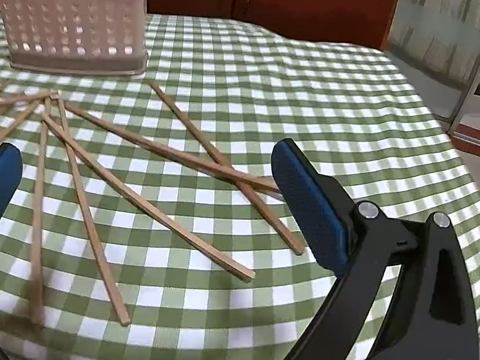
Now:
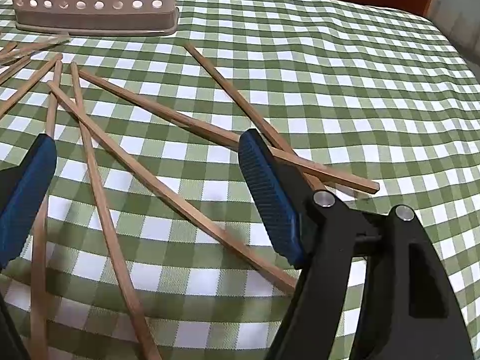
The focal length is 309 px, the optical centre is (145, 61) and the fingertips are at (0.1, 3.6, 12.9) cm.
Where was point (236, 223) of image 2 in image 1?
[182, 216]
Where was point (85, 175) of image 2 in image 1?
[71, 183]
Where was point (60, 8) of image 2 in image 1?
[49, 52]
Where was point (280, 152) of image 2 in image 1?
[220, 167]
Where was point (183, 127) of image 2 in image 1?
[146, 148]
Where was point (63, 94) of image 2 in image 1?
[52, 122]
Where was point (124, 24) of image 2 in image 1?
[101, 66]
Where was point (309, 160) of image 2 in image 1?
[244, 173]
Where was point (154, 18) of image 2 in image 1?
[126, 62]
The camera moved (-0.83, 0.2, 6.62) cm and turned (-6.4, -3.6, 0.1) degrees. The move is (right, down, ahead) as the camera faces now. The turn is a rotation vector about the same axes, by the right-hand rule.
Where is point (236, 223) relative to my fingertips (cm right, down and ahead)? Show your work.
Match in image 1: (182, 216)
Lens distortion: significant, but it mostly cancels in the depth
Without the rotation = (182, 216) rotated by (6.4, 3.6, -0.1) degrees = (200, 176)
Disparity in y = 176 − 223 = -47 px
Pixels from centre = 176 − 61 = 115 px
Depth = (focal length × move down − pixels from centre × move ahead) ÷ disparity = (309 × 0.2 − 115 × 6.62) ÷ (-47) = (61.8 − 761.3) ÷ (-47) = -699.5 ÷ (-47) = 14.9 cm
Right of the camera ≈ 5.1 cm
Down from the camera ≈ 9.0 cm
Offset = (right, down, depth) − fingertips = (5.1, 9.0, 14.9) − (0.1, 3.6, 12.9) = (5.0, 5.4, 2.0) cm
If I closed now, would that point be between the fingertips? no
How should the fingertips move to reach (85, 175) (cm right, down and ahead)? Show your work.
Match in image 1: (71, 183)
Lens distortion: too large to triangulate
Depth by eye ≈ 17.8 cm
Right of the camera ≈ -3.7 cm
Down from the camera ≈ 7.0 cm
Offset = (right, down, depth) − fingertips = (-3.7, 7.0, 17.8) − (0.1, 3.6, 12.9) = (-3.8, 3.4, 4.9) cm
If I closed now, would that point be between the fingertips? no
